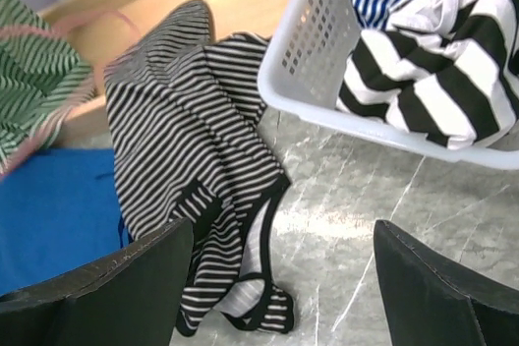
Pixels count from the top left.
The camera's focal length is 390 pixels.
- Suppose a sheet of paper hides the photo's right half. Would most of the black-and-white striped garment near (456,66) be hidden?
- Yes
- If this photo were rotated 90 degrees counterclockwise, would the black-and-white striped garment near (456,66) end up nearer the top or bottom?
- Top
